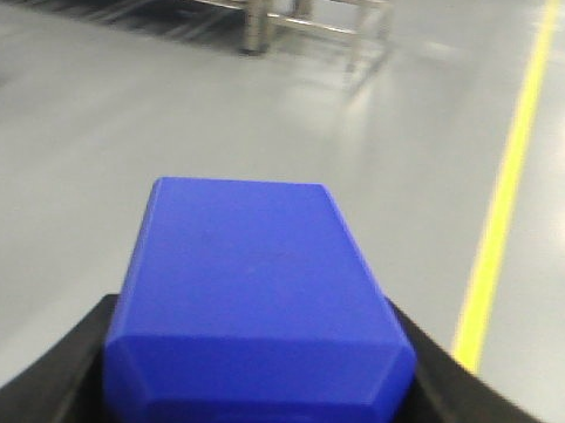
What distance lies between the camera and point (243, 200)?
0.450 feet

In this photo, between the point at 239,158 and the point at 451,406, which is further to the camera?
the point at 239,158

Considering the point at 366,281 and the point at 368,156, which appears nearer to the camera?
the point at 366,281

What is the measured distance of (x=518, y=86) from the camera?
113.63 inches

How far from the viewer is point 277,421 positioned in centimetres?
8.6

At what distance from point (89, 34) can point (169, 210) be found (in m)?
3.152

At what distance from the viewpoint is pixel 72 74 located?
2.563 m

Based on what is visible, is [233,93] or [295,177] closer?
[295,177]

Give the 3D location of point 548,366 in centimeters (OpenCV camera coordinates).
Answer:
(64.0, 37.4, 147.0)

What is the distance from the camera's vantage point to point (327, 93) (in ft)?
8.690

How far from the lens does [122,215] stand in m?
1.777

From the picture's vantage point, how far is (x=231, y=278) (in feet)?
0.344

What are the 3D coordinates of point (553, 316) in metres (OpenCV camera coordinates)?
(0.717, 0.279, 1.609)

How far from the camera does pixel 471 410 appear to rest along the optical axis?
0.274 ft

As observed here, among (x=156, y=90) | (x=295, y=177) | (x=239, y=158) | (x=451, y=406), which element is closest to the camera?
(x=451, y=406)

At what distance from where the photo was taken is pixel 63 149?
80.69 inches

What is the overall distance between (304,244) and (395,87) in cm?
276.0

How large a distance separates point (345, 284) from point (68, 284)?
1533mm

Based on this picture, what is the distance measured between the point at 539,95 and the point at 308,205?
9.794 feet

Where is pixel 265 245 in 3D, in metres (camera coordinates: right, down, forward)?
(-0.003, 0.007, 0.118)

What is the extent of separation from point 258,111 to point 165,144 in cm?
47.6

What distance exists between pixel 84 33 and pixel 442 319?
2.374m

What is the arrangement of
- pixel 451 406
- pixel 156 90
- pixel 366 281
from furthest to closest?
1. pixel 156 90
2. pixel 366 281
3. pixel 451 406
